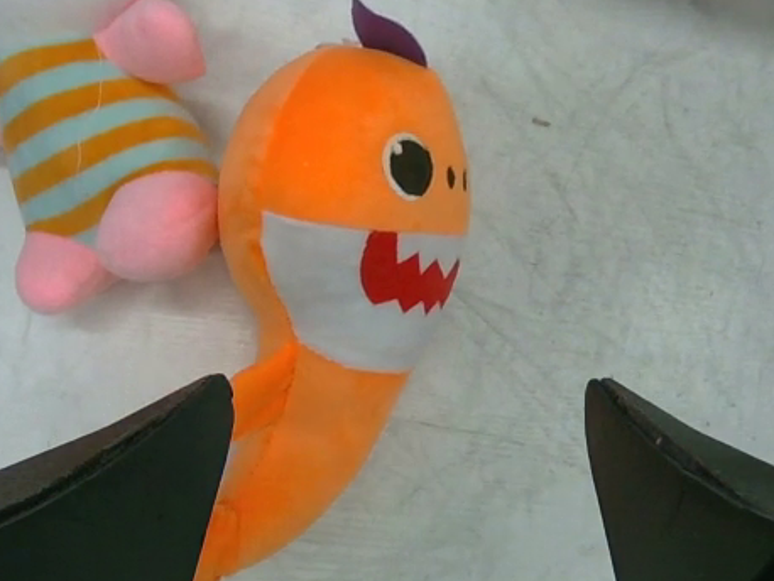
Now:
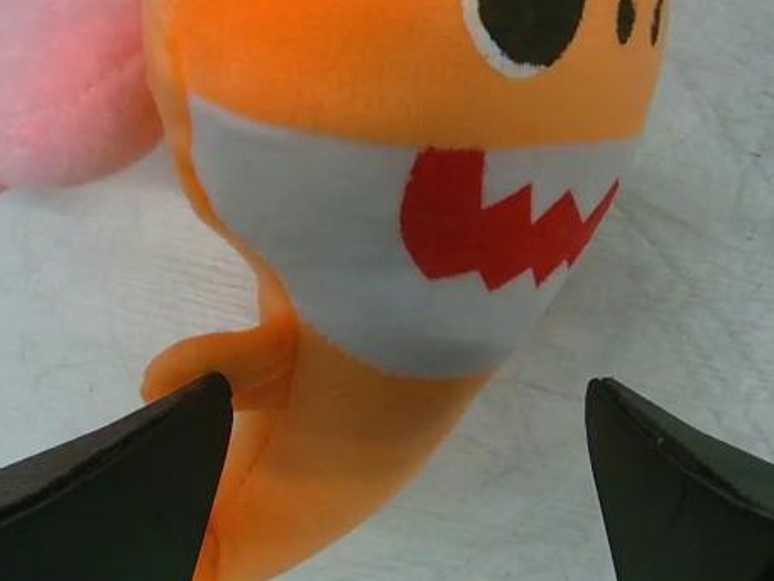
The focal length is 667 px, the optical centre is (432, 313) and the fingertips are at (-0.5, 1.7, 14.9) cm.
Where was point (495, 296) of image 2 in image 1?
[405, 316]
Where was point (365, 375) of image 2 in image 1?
[340, 372]
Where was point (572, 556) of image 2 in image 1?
[470, 554]
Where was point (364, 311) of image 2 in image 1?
[337, 327]
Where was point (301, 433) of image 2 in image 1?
[294, 427]
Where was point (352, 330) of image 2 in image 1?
[330, 340]
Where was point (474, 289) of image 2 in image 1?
[395, 311]
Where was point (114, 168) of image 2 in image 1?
[188, 267]
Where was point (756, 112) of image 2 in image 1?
[529, 240]
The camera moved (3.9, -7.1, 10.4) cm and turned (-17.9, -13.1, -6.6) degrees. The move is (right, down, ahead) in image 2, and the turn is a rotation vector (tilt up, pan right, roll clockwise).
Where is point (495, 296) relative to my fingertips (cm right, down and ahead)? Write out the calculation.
In image 1: (405, 316)
Lens distortion: small
Without the rotation = (405, 316) rotated by (17.9, 13.1, 6.6) degrees = (575, 104)
Shift in y = 104 - 296 = -192 px
Pixels from centre = 104 - 313 = -209 px
Depth = (focal length × move down - pixels from centre × move ahead) / shift = (667 × (-7.1) - (-209) × 10.4) / (-192) = (-4735.7 - (-2173.6)) / (-192) = -2562.1 / (-192) = 13.3 cm
Right of the camera = (x - centre x) × depth / focal length = (495 - 432) × 13.3 / 667 = 1.3 cm
Down from the camera = (y - centre y) × depth / focal length = (296 - 313) × 13.3 / 667 = -0.3 cm
From the fingertips = (right, down, depth) - fingertips = (1.3, -0.3, 13.3) - (-0.5, 1.7, 14.9) = (1.8, -2.0, -1.6) cm
If I closed now, would that point be between the fingertips? no
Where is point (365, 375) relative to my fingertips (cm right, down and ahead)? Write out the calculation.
In image 1: (340, 372)
Lens distortion: small
Without the rotation = (340, 372) rotated by (17.9, 13.1, 6.6) degrees = (500, 158)
Shift in y = 158 - 375 = -217 px
Pixels from centre = 158 - 313 = -155 px
Depth = (focal length × move down - pixels from centre × move ahead) / shift = (667 × (-7.1) - (-155) × 10.4) / (-217) = (-4735.7 - (-1612)) / (-217) = -3123.7 / (-217) = 14.4 cm
Right of the camera = (x - centre x) × depth / focal length = (365 - 432) × 14.4 / 667 = -1.4 cm
Down from the camera = (y - centre y) × depth / focal length = (375 - 313) × 14.4 / 667 = 1.3 cm
From the fingertips = (right, down, depth) - fingertips = (-1.4, 1.3, 14.4) - (-0.5, 1.7, 14.9) = (-0.9, -0.4, -0.5) cm
If I closed now, would that point be between the fingertips? yes
